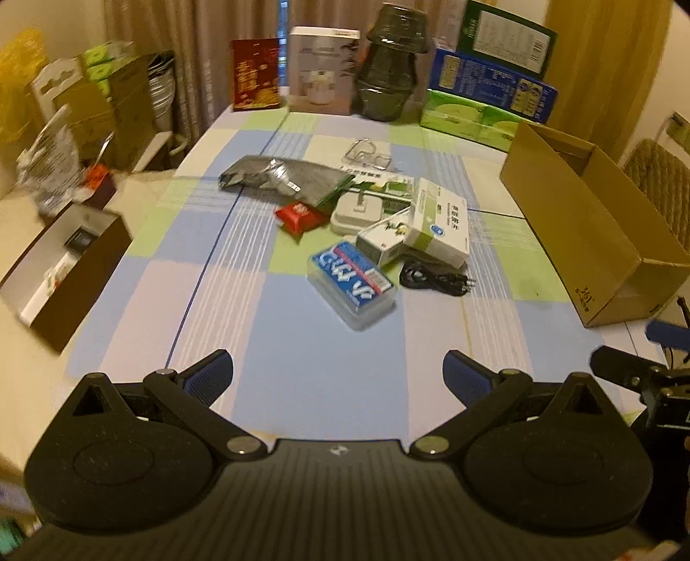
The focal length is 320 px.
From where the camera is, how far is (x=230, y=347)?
11.17 inches

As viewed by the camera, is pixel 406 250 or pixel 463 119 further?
pixel 463 119

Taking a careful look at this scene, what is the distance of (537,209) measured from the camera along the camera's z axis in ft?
1.428

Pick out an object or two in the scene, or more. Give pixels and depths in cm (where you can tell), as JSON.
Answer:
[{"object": "brown open box", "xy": [64, 267]}, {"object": "small white box", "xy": [379, 244], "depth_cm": 33.8}, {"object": "blue label", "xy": [351, 284], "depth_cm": 30.6}, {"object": "large white medicine box", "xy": [439, 225], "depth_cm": 34.7}, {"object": "padded chair", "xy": [660, 186]}, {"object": "silver foil bag", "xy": [276, 179], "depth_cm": 38.9}]

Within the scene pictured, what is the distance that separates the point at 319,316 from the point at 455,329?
142mm

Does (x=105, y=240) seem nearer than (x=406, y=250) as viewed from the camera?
No

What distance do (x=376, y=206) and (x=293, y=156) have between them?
19.9cm

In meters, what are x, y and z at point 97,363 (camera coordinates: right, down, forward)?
(-0.241, 0.088, 0.247)

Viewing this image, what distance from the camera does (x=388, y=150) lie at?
55.4cm

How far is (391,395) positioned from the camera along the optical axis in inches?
10.58

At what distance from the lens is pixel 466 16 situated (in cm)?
43.5

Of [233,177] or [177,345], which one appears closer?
[177,345]

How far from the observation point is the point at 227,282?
333mm

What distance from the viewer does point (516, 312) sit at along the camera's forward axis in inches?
13.46

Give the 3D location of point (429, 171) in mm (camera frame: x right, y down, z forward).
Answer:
(155, -180, 522)

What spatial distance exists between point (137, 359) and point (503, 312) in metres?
0.397

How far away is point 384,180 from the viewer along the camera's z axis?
43.7cm

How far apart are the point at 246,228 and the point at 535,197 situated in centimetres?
43.8
